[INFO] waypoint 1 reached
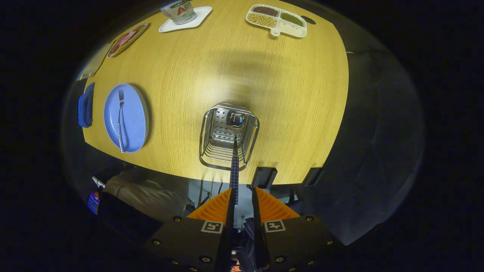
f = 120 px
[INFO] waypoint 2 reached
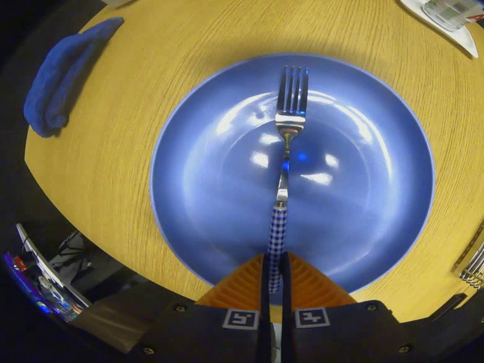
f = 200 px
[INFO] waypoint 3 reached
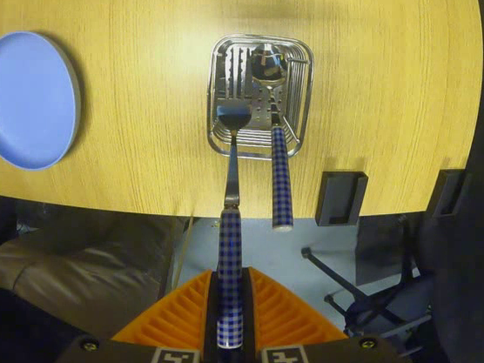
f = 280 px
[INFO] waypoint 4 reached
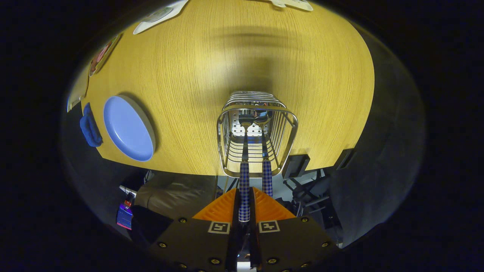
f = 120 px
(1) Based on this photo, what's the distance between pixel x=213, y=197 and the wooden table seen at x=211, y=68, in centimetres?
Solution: 47.5
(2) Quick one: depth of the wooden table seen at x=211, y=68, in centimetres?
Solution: 15.8
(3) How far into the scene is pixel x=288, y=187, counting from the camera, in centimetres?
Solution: 134.4
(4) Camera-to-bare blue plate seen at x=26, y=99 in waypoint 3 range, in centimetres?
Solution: 28.8
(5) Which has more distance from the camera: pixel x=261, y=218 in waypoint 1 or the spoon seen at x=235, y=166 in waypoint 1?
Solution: spoon seen at x=235, y=166 in waypoint 1
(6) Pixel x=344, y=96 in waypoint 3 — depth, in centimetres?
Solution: 28.7
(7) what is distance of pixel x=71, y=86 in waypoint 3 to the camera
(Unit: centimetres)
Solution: 26.5
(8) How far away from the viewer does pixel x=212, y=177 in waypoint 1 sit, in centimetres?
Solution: 31.5
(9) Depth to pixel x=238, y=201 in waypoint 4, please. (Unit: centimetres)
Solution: 10.8
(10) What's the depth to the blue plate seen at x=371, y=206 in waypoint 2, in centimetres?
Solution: 13.3
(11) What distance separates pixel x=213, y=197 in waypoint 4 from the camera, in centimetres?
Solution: 42.6
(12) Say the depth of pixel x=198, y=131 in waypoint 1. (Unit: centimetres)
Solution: 26.0
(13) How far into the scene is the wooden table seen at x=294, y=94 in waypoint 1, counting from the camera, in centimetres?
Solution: 23.8
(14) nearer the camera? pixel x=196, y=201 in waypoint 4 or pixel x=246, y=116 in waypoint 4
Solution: pixel x=246, y=116 in waypoint 4
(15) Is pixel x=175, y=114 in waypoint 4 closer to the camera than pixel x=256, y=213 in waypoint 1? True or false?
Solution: False.
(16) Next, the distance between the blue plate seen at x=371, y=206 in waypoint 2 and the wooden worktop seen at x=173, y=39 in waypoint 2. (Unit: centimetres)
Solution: 25.6
